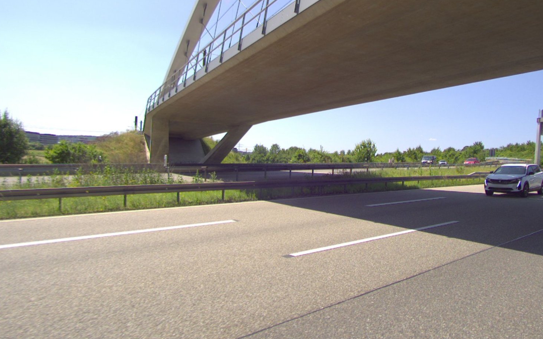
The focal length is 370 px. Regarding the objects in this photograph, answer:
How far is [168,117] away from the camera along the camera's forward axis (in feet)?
120

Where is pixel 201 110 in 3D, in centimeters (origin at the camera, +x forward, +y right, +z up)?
(3222, -608, 499)

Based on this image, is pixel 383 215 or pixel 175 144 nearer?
pixel 383 215

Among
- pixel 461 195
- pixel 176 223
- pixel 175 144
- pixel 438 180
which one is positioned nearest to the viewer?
pixel 176 223

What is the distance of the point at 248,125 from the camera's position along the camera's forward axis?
135ft

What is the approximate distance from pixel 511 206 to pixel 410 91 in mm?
9572

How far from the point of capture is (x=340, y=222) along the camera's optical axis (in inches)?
371

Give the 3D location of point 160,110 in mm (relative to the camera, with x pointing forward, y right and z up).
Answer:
(32918, -9824, 5049)

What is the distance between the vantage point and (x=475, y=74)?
16.5 m

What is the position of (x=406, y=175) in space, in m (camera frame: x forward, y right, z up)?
(27.96, 10.40, -0.42)

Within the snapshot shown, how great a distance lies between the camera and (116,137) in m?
52.4

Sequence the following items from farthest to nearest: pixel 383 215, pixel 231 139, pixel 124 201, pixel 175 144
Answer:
pixel 175 144
pixel 231 139
pixel 124 201
pixel 383 215

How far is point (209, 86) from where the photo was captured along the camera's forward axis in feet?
70.9

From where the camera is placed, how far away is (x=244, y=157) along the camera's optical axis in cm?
5886

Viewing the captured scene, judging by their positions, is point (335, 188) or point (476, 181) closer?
point (335, 188)

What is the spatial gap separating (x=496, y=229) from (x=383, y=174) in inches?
746

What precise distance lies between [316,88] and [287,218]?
12.9 metres

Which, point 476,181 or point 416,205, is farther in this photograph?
point 476,181

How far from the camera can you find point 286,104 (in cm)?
2766

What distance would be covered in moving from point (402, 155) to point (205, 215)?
216ft

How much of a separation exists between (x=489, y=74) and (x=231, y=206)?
13.1 meters

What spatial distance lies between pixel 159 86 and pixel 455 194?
2384cm

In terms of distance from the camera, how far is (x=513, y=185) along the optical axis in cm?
1735
